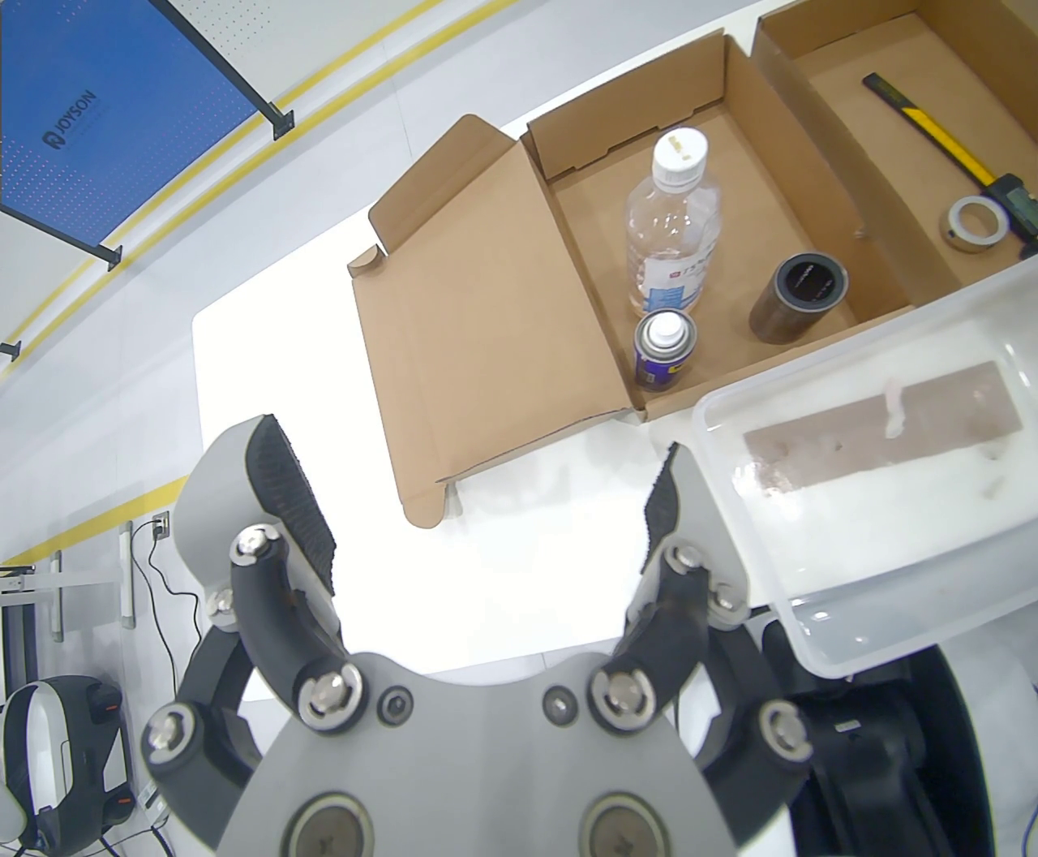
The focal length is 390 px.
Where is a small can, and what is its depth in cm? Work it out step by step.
Position in the image: (665, 338)
Endpoints: (634, 350), (692, 350)
Apparent span = 692 - 634 = 58 px
Real span ≈ 4.1 cm
Distance = focal length * real span / apparent span = 390 * 4.1 / 58 = 27.6 cm
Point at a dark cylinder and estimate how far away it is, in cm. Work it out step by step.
Position in the image: (808, 284)
Endpoints: (774, 273), (817, 321)
Apparent span = sqrt((817 - 774)^2 + (321 - 273)^2) = 64 px
Real span ≈ 4.9 cm
Distance = focal length * real span / apparent span = 390 * 4.9 / 64 = 29.9 cm
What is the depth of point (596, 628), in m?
0.365
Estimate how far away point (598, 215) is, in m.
0.418
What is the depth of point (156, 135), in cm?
180.6
